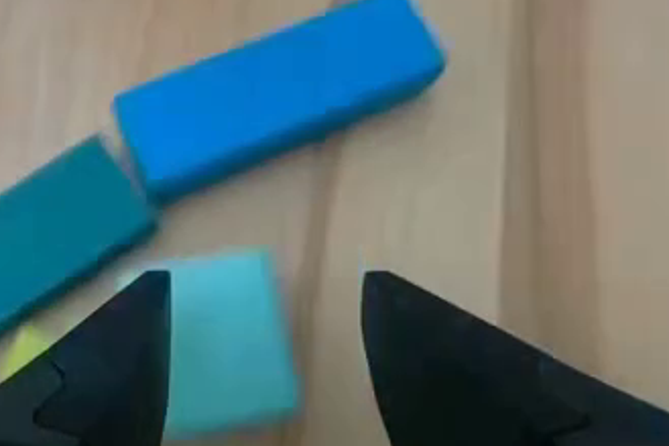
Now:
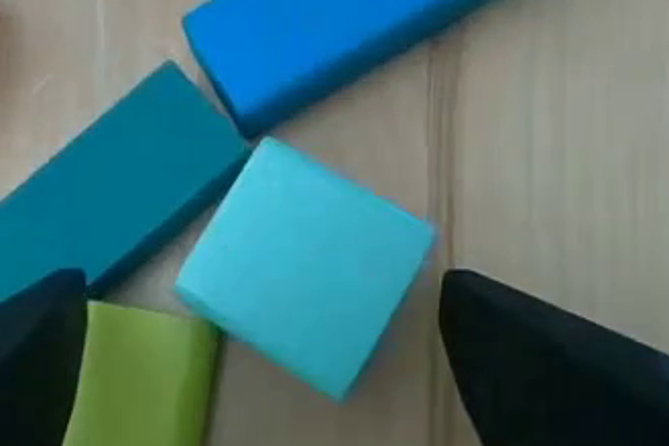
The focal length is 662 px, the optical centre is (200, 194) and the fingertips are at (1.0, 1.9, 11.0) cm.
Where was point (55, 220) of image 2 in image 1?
out of view
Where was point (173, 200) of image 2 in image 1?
[87, 253]
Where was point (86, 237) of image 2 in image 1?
[10, 276]
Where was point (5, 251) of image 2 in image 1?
out of view
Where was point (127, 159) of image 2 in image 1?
[50, 214]
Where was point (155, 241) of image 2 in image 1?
[68, 284]
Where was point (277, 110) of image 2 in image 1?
[184, 186]
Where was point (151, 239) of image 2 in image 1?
[66, 282]
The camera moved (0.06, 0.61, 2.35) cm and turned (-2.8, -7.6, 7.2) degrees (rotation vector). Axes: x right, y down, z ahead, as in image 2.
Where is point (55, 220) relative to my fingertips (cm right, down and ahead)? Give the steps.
Same point in image 1: out of view, so can't triangulate
Depth by eye ~ 12.2 cm
Right of the camera = (x - centre x) * depth / focal length = (55 - 200) * 12.2 / 662 = -2.7 cm
Down from the camera = (y - centre y) * depth / focal length = (220 - 194) * 12.2 / 662 = 0.5 cm
Offset = (right, down, depth) - fingertips = (-2.7, 0.5, 12.2) - (1.0, 1.9, 11.0) = (-3.7, -1.4, 1.2) cm
Would closing now pinch that exact spot? no
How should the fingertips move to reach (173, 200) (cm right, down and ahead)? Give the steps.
Same point in image 1: (87, 253)
Lens distortion: small
With the camera's turn undone = (87, 253) rotated by (2.8, 7.6, -7.2) degrees = (182, 228)
Parallax in y = 228 - 200 = 28 px
Pixels from centre = 228 - 194 = 34 px
Depth = (focal length * move down - pixels from centre * move ahead) / parallax = (662 * 0.61 - 34 * 2.35) / 28 = (403.82 - 79.9) / 28 = 323.92 / 28 = 11.6 cm
Right of the camera = (x - centre x) * depth / focal length = (173 - 200) * 11.6 / 662 = -0.5 cm
Down from the camera = (y - centre y) * depth / focal length = (200 - 194) * 11.6 / 662 = 0.1 cm
Offset = (right, down, depth) - fingertips = (-0.5, 0.1, 11.6) - (1.0, 1.9, 11.0) = (-1.5, -1.8, 0.6) cm
Would closing now pinch that exact spot? maybe
